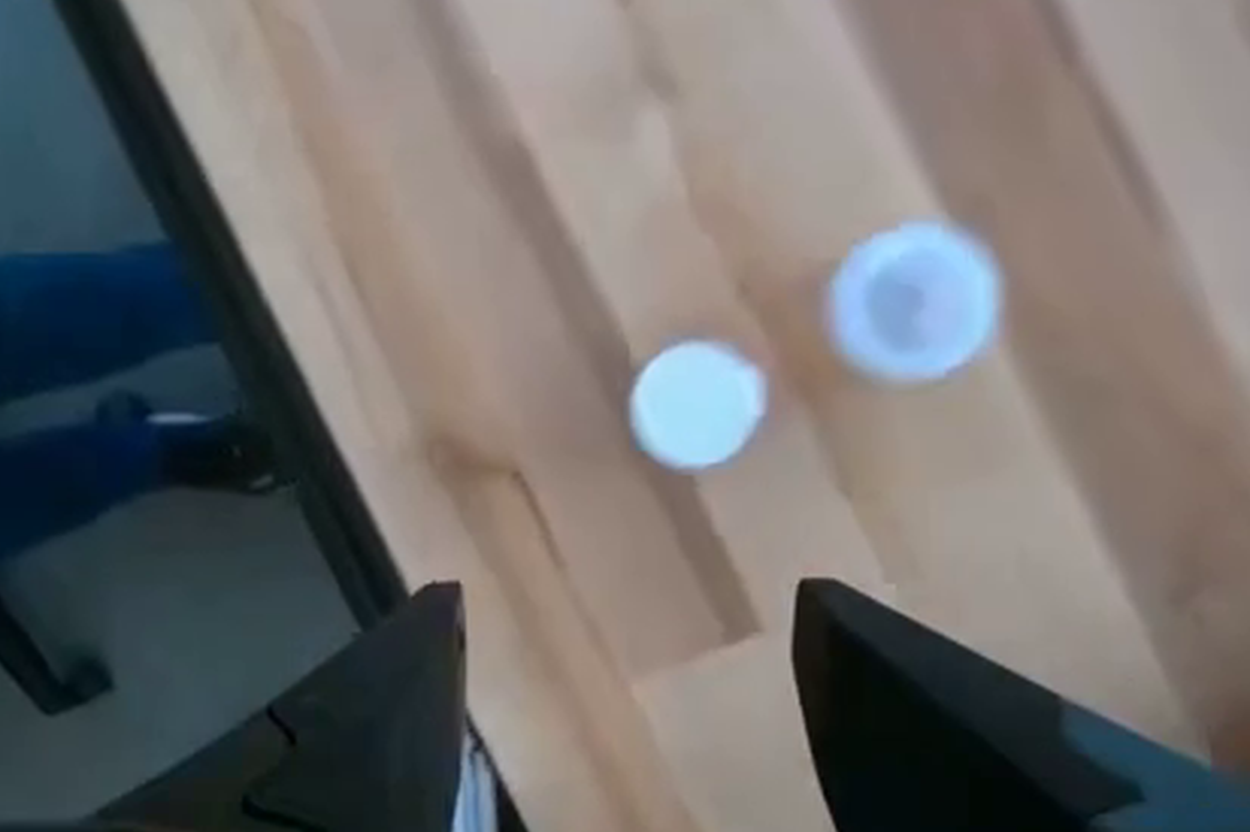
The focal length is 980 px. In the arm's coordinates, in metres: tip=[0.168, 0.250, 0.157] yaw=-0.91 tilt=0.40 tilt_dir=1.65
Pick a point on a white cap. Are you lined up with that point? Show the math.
White cap: at (697, 403)
Where the gripper would land: (797, 436)
Error right in the image: about -0.016 m
Error up in the image: about 0.014 m
Image right, in the arm's axes = (cos(yaw), sin(yaw)) = (cos(-0.91), sin(-0.91)) = (0.614, -0.790)
Image up, in the arm's axes = (-sin(yaw), cos(yaw)) = (0.790, 0.614)
Move = error right * image right + error up * image up = -0.016 * (0.614, -0.790) + 0.014 * (0.790, 0.614) = (0.001, 0.021) m
New position = tip + move = (0.168, 0.250) + (0.001, 0.021) = (0.169, 0.271) m
Length of the move = sqrt(0.001^2 + 0.021^2) = 0.021 m
Lined up (within 0.02 m)? 0.021 >= 0.02, so no
